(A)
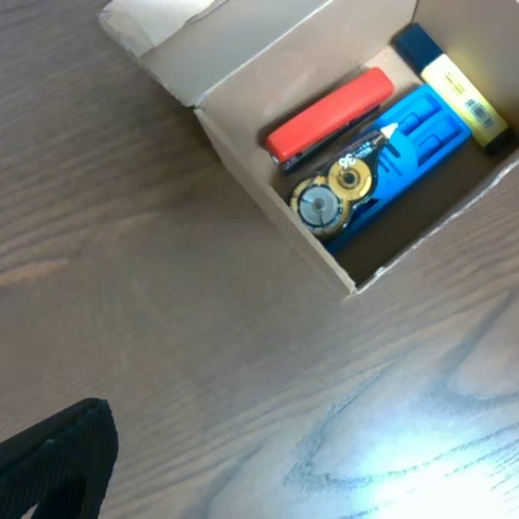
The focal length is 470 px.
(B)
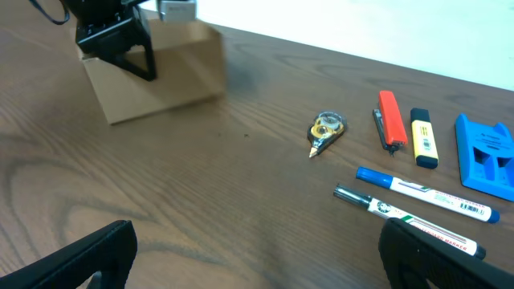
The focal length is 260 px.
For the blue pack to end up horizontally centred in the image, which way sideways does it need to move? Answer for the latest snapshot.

left

